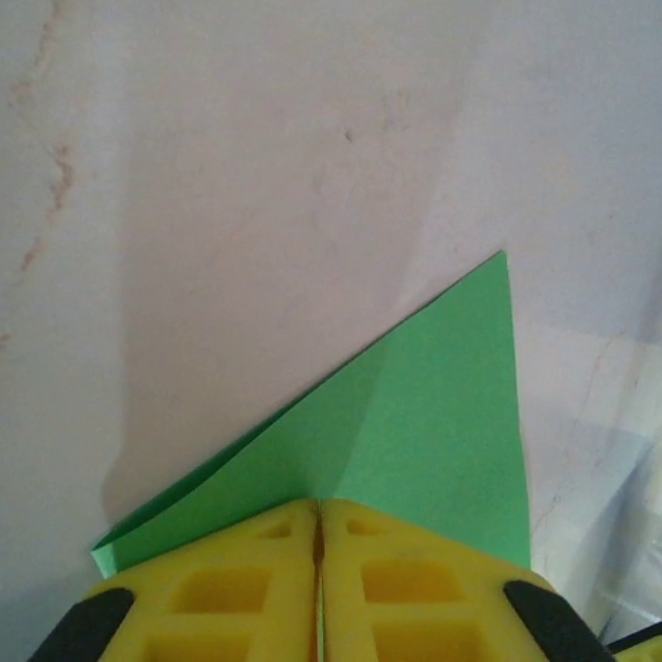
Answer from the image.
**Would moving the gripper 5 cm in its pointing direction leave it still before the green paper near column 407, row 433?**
no

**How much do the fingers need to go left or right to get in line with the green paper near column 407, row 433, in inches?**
right by 0.7 in

